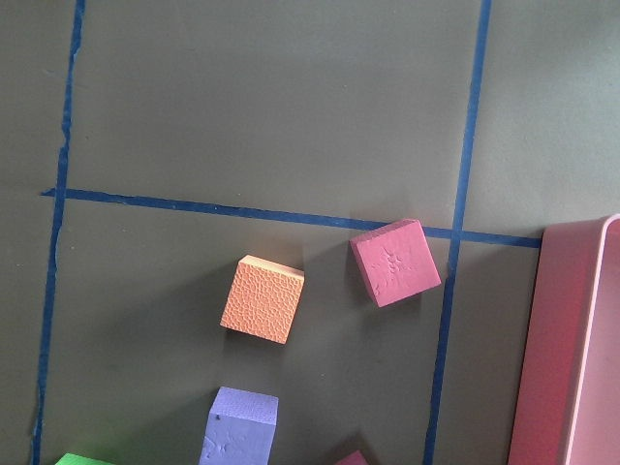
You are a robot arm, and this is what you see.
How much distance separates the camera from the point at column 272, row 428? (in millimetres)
400 millimetres.
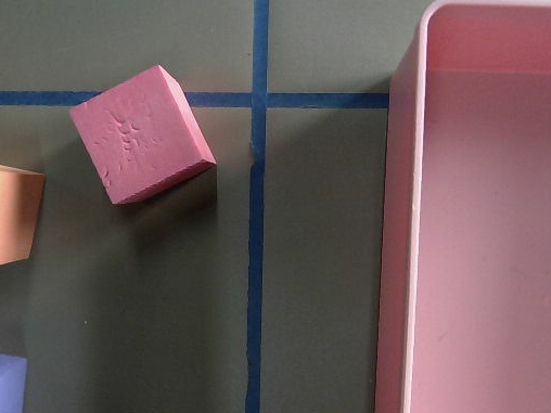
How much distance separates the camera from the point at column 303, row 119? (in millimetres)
343 millimetres.
